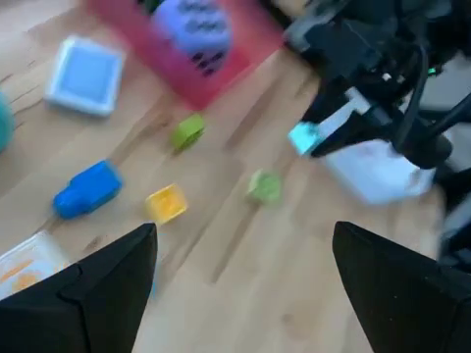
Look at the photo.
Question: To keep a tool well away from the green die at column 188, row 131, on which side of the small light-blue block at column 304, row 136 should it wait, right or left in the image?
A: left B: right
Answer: B

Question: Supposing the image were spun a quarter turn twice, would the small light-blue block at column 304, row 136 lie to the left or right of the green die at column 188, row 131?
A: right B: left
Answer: B

